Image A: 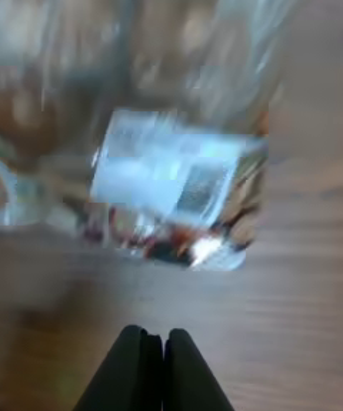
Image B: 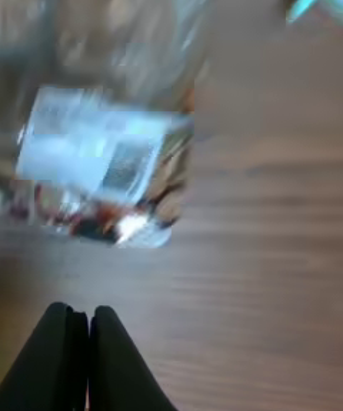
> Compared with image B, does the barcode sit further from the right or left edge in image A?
left
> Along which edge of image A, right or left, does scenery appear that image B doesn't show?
left
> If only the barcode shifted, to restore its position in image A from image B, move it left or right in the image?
right
